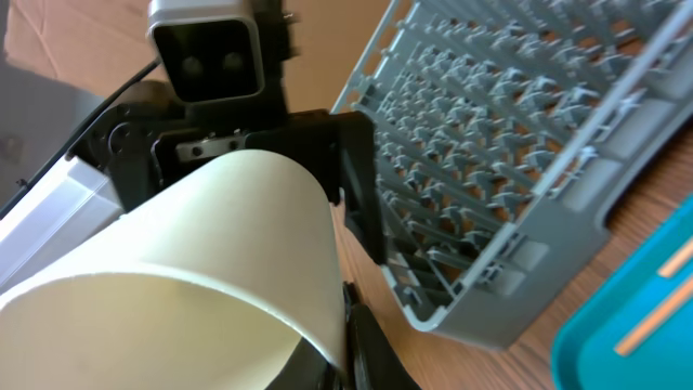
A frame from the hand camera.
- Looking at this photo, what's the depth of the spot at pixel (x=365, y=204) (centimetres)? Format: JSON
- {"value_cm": 17.1}
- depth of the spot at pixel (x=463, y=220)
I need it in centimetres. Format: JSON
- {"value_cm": 43.9}
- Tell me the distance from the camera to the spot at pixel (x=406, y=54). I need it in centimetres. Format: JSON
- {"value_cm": 64.9}
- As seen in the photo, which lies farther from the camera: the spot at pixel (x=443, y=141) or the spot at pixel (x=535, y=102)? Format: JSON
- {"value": "spot at pixel (x=443, y=141)"}
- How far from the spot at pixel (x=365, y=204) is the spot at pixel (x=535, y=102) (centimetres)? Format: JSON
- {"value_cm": 32.9}
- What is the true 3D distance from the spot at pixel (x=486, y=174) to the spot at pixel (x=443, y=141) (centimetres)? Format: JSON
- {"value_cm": 9.8}
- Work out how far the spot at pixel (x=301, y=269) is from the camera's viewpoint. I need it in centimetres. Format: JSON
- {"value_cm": 7.8}
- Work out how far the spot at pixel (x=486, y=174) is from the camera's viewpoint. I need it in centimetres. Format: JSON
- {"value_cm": 42.1}
